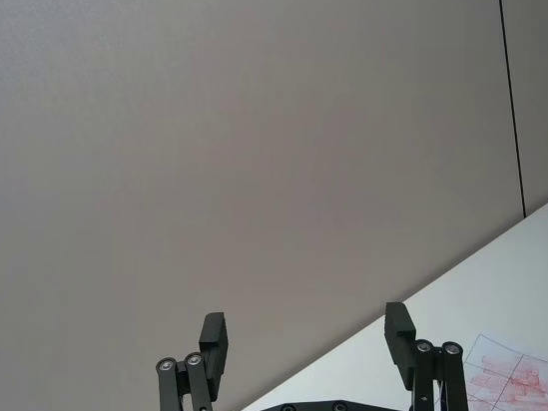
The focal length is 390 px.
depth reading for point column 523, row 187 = 524 mm
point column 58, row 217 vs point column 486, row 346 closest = point column 58, row 217
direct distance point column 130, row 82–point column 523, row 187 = 510 mm
